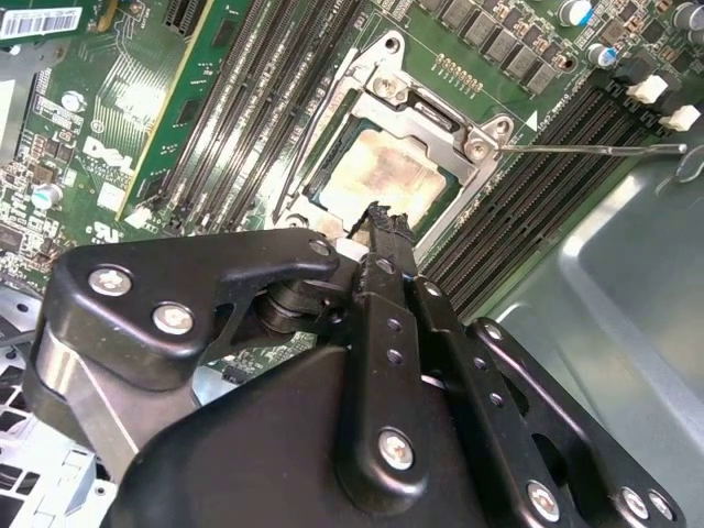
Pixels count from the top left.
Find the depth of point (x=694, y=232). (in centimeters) 16.0 cm
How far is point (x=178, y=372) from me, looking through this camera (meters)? 0.067 m
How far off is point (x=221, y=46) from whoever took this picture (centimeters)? 14.7 cm
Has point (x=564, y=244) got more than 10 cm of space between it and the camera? yes
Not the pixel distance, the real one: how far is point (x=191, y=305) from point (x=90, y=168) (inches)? 5.7 in
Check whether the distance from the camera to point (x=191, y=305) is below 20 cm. yes
